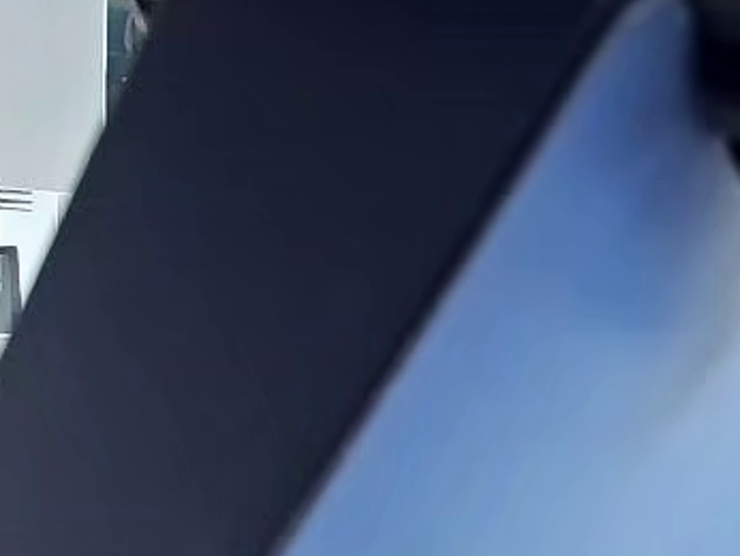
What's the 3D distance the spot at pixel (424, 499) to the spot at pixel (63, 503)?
37 mm

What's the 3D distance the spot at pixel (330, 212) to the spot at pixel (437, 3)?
20 mm

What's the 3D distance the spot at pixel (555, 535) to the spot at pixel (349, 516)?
36 mm

